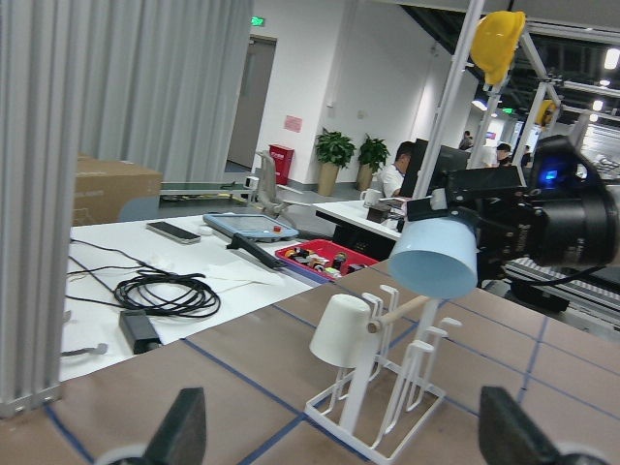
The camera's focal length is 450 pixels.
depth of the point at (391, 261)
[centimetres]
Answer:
46.2
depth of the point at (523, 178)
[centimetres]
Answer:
41.7
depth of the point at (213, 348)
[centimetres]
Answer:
72.0
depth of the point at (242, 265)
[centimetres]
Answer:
128.2
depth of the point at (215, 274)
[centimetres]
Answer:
118.4
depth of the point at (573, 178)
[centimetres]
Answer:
45.1
